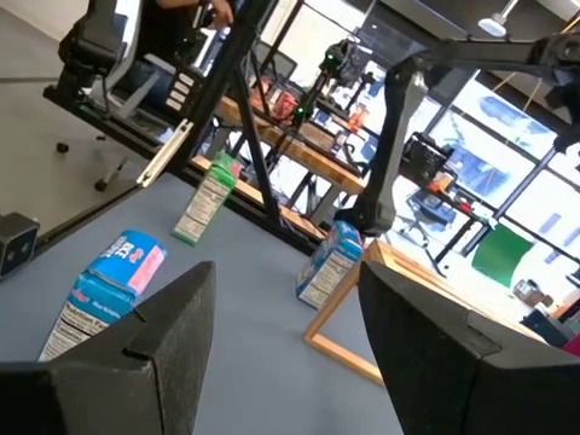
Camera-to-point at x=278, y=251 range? That's 0.72m.
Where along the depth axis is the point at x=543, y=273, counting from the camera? Close to 4.93m.
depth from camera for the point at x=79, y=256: Close to 0.41m.
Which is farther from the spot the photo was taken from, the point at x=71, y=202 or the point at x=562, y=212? That would be the point at x=562, y=212.
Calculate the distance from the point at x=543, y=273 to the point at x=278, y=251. Somewhere around 5.23m.
